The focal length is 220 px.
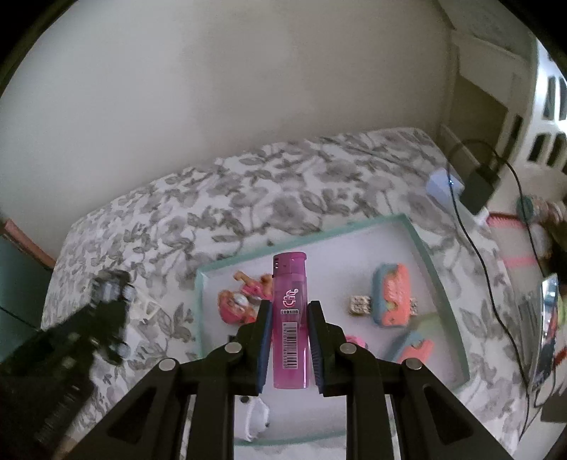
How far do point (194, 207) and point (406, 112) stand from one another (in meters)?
0.53

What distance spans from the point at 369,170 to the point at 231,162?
0.28 meters

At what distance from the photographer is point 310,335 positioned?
106 millimetres

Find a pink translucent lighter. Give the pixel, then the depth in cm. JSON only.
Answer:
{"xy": [289, 322], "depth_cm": 11.8}

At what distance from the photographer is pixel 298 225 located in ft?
1.03

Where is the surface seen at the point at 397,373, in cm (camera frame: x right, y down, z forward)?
(4.1, 4.6, 6.5)

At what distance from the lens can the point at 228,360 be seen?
0.231ft

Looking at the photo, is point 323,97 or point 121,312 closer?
point 121,312

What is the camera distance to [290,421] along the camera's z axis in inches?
7.34

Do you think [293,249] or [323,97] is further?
[323,97]

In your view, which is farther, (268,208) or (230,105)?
(230,105)

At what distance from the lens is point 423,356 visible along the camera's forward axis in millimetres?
176

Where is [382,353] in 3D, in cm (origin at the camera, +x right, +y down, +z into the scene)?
(10.5, 11.5, 20.5)

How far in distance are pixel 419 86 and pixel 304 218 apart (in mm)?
438

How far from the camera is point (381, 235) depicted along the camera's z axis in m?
0.28

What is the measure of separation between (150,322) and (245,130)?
1.453ft

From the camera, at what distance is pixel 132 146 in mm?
428

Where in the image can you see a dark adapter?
(482, 184)

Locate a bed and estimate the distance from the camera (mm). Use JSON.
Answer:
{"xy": [248, 184], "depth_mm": 384}

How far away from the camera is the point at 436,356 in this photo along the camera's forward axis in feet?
0.60
